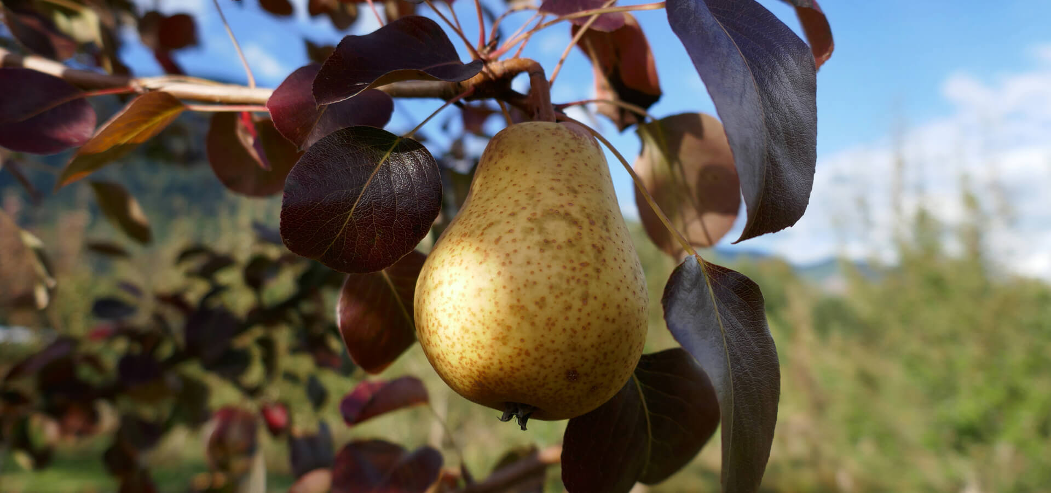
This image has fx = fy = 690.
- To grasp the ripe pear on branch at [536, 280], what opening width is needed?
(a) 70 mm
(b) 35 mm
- (a) 70 mm
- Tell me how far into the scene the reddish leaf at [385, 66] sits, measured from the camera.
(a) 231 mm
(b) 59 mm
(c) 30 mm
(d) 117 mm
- (a) 231 mm
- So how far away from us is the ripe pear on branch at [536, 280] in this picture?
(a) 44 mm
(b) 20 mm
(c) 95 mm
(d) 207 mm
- (d) 207 mm
